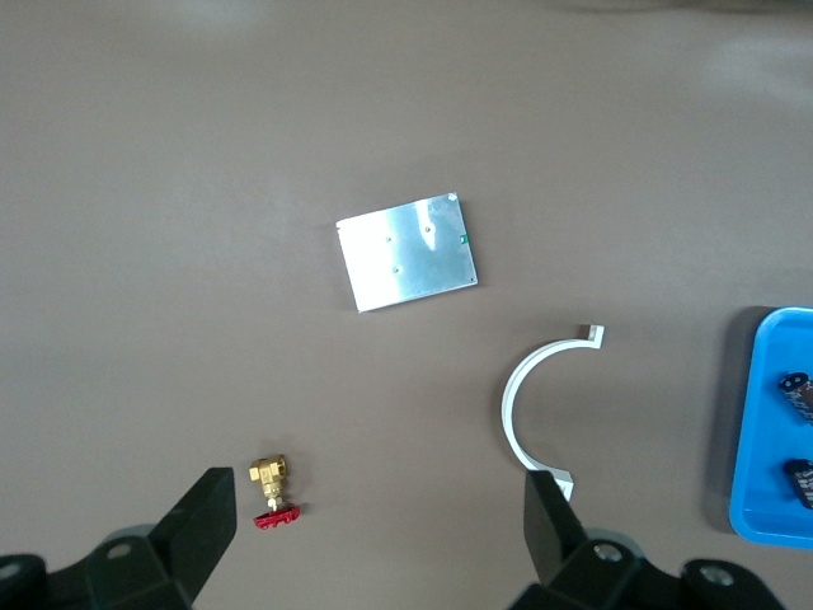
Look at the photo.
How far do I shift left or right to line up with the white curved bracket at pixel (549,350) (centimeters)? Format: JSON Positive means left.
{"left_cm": -16.0}

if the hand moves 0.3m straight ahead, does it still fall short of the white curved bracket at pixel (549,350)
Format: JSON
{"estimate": true}

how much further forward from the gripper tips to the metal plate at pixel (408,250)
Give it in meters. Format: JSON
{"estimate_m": 0.363}

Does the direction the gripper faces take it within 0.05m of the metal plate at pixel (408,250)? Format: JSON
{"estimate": false}

